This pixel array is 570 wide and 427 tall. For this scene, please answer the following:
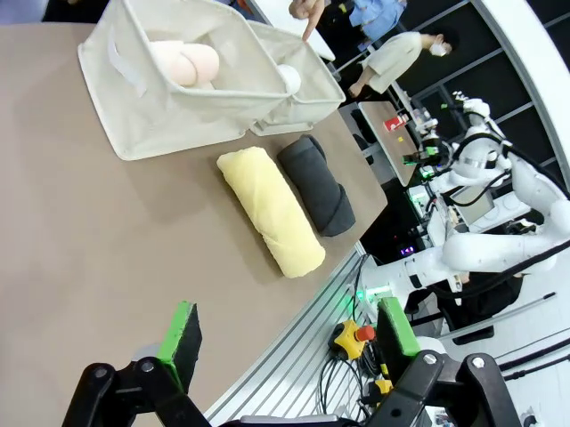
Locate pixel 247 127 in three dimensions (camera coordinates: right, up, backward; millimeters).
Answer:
(-69, 168, -578)

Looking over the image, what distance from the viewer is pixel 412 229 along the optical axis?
1911mm

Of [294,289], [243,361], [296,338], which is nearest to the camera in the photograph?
[243,361]

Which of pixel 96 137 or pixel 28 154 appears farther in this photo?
pixel 96 137

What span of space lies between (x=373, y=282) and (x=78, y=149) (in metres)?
0.899

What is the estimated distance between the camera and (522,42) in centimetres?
262.1

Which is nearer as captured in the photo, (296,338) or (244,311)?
(244,311)

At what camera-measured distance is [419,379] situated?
3.45 inches

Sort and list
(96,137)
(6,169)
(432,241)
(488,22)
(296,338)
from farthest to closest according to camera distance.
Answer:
(488,22) → (432,241) → (296,338) → (96,137) → (6,169)

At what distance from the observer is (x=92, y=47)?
35.9cm

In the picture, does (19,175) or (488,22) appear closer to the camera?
(19,175)

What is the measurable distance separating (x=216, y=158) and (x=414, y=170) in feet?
6.266

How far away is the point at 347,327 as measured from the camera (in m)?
0.786

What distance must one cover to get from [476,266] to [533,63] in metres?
3.583

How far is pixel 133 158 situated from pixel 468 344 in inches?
125.74

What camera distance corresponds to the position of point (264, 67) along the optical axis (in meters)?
0.533

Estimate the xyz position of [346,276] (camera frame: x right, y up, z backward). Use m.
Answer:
(0.195, -0.179, -0.984)

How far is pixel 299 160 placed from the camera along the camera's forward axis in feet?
2.046

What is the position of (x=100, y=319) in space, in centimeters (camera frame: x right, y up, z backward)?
(-18.8, -10.3, -28.2)

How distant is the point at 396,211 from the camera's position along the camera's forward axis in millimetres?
1939

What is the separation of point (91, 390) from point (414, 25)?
4580 millimetres

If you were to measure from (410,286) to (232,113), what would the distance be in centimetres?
76.5

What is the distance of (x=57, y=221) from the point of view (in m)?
0.284
